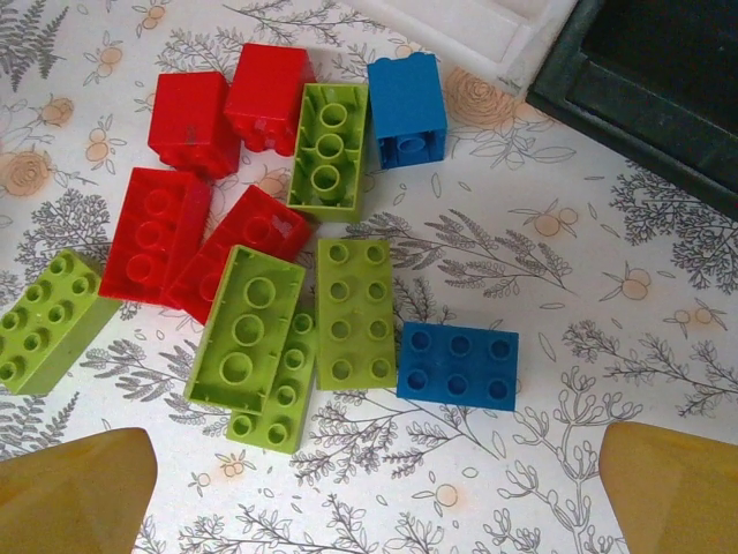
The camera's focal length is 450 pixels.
(1) False or true: from the camera, it is false that the lime green lego at [60, 314] is right of the red lego at [272, 74]?
Solution: true
(2) Once the picture is given a quarter turn to the right, is the blue brick at [462, 366] positioned higher or lower than the lime green lego at [60, 314]?
Solution: lower
(3) If I nudge the blue brick at [462, 366] away from the red lego at [272, 74], which way does it travel in the photo, right or left?
Solution: right
(4) If you read the image row by row starting at the bottom edge, which of the lime green lego at [60, 314] or the red lego at [272, 74] comes up first?
Solution: the lime green lego
